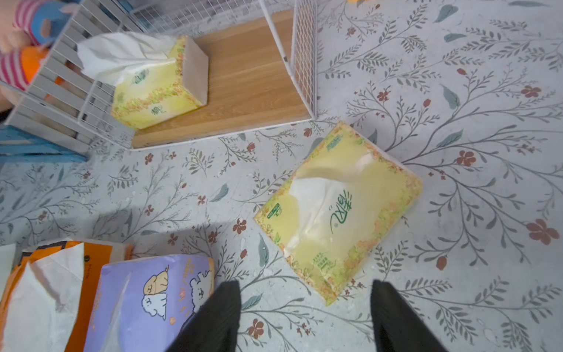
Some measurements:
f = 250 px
Input: What's the depth of pixel (453, 183) in this frame?
Output: Approx. 22cm.
Input: Ranking pixel (443, 102) and pixel (552, 326) by distance from the camera, which comes out farther?
Output: Pixel (443, 102).
Input: Estimate the true distance between pixel (207, 30) and pixel (441, 215).
Output: Approx. 47cm.
